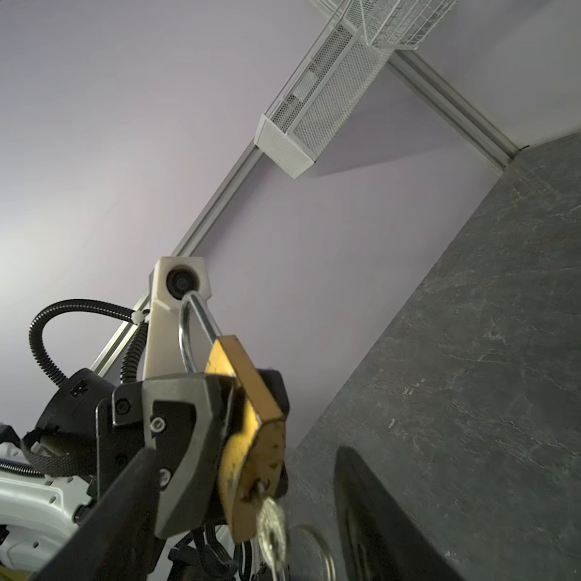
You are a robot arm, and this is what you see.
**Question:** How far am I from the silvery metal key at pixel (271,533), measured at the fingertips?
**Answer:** 2.8 centimeters

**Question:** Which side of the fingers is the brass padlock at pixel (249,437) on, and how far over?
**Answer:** right: 0.2 centimeters

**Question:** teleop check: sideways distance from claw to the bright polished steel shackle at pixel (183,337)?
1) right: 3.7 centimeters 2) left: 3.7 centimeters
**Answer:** 2) left: 3.7 centimeters

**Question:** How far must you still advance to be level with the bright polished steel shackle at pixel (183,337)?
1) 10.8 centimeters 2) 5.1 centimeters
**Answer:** 1) 10.8 centimeters

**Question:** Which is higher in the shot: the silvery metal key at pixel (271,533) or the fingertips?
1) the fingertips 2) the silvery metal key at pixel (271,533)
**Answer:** 1) the fingertips

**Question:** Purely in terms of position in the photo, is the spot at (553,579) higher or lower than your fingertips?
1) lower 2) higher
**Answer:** 1) lower

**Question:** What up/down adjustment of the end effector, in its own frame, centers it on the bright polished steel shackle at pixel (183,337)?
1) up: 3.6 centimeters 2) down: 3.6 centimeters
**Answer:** 2) down: 3.6 centimeters

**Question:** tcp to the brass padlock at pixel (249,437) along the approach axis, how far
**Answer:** 1.2 centimeters

